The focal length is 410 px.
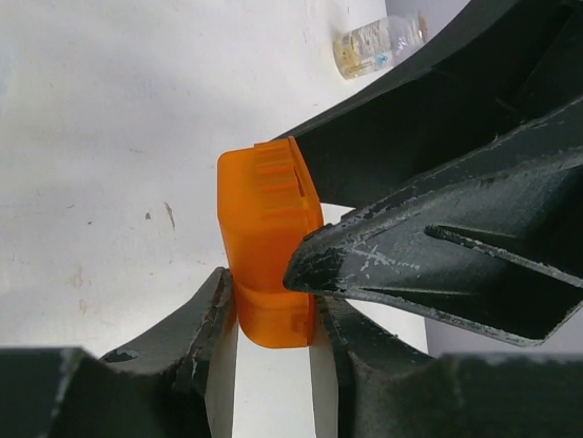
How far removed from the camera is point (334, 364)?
0.238 feet

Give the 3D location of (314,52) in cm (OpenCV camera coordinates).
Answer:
(2.4, -17.2, 43.2)

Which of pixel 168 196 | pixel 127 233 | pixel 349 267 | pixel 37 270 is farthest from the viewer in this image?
pixel 168 196

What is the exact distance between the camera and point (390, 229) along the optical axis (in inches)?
3.83

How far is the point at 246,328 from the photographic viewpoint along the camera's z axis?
12.3 centimetres

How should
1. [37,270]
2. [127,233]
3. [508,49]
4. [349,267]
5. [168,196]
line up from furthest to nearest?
[168,196] → [127,233] → [37,270] → [508,49] → [349,267]

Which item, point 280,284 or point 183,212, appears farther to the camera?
point 183,212

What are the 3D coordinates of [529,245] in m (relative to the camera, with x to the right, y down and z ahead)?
(0.064, 0.007, 0.112)

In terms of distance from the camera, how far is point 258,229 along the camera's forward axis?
0.100 metres

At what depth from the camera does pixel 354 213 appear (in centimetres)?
9.7

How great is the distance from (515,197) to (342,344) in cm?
5.8

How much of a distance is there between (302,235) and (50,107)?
6.08 inches

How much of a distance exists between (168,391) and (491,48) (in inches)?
5.13

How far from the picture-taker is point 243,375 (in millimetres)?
277

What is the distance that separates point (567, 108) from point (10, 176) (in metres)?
0.196

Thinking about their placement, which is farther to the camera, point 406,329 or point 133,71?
point 406,329

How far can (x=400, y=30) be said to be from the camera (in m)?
0.440

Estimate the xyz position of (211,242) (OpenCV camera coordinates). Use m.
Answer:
(-0.052, 0.015, 0.268)

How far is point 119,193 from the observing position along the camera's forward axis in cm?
21.4

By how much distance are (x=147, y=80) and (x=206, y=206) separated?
0.083m

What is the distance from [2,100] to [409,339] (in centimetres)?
54.7

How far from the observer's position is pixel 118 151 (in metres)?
0.216

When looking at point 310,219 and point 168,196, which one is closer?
point 310,219
